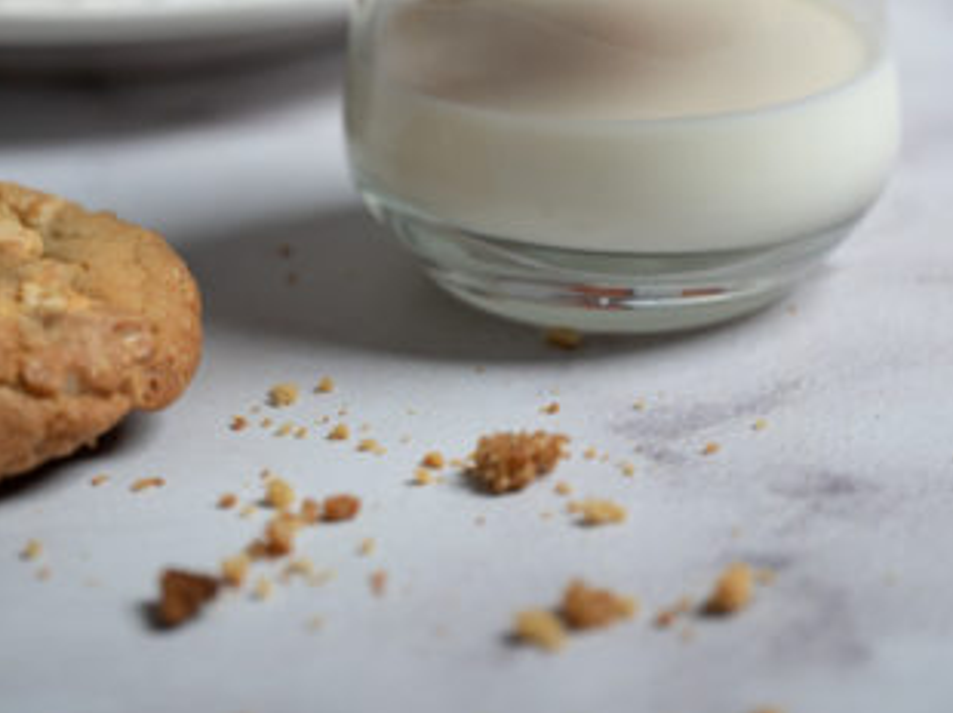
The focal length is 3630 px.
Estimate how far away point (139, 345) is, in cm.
53.9
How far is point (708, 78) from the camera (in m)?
0.567
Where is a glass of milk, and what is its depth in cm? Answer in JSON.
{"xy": [613, 47], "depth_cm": 57.0}
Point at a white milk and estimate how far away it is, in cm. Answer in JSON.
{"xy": [625, 109], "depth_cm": 56.2}
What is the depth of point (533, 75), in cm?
56.9
